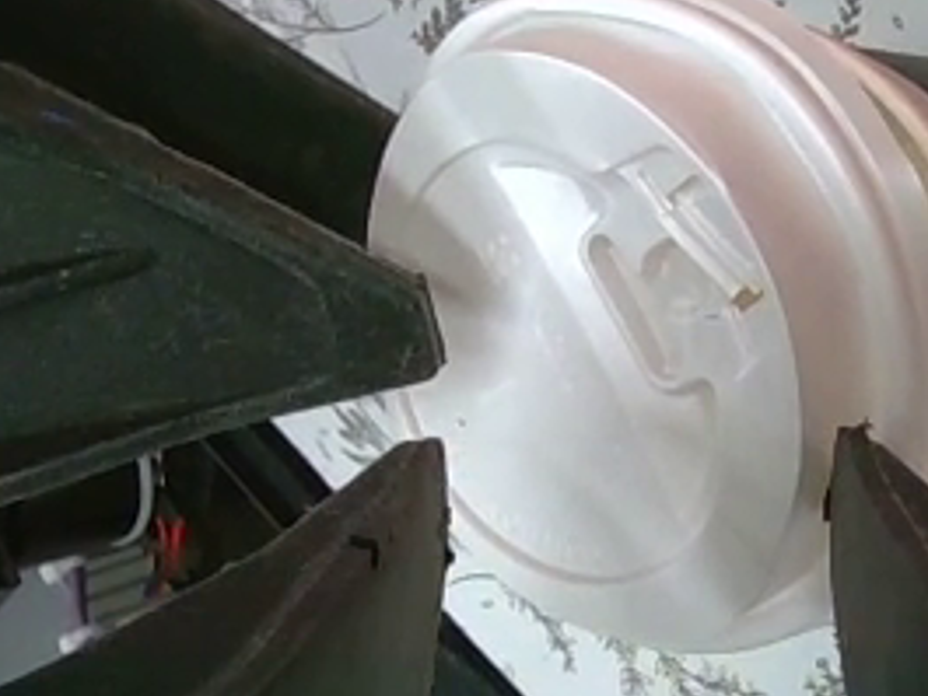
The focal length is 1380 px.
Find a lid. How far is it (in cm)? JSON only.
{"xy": [614, 407], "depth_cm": 16.7}
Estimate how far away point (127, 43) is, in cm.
18.9
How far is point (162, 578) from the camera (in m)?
0.51
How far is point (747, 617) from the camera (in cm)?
16.6
